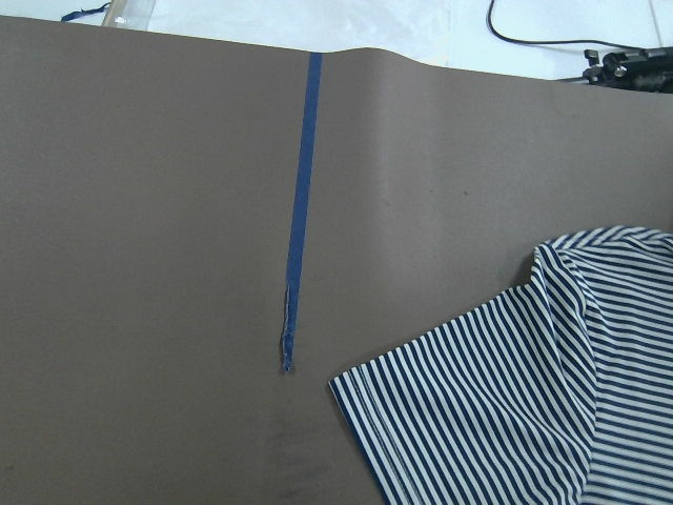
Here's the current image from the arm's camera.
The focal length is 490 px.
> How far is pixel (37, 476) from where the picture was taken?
About 24.9cm
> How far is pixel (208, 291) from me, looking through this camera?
About 29.6cm
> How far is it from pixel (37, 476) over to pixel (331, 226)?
About 21.3cm
